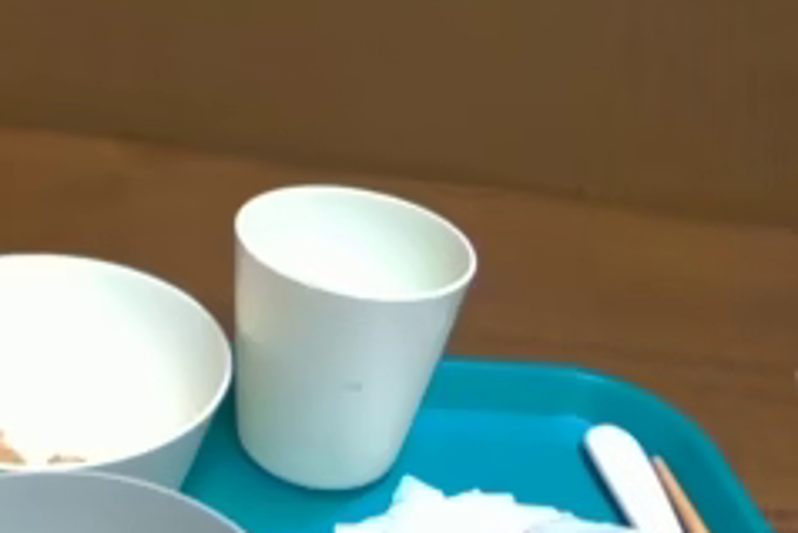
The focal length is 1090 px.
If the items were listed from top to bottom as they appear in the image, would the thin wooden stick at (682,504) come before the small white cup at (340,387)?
no
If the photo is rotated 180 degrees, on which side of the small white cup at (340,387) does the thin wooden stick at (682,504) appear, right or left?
left
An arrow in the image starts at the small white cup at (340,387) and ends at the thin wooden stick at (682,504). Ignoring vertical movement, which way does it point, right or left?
right
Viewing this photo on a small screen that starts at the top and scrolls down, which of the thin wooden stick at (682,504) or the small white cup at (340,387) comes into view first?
the small white cup
